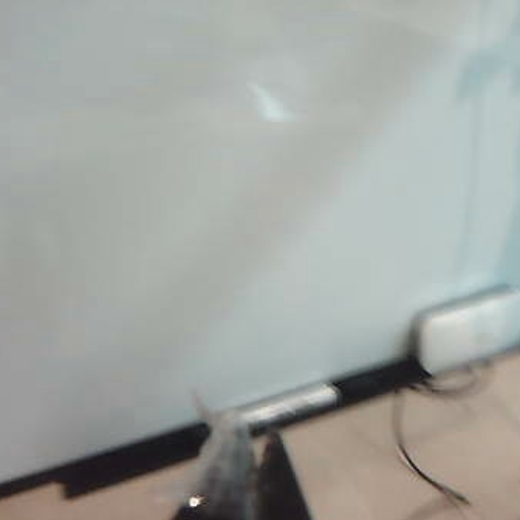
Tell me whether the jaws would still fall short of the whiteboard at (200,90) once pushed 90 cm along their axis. No
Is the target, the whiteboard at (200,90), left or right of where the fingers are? Left
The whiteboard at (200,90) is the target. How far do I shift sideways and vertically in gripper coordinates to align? Left by 8.3 cm, down by 11.5 cm
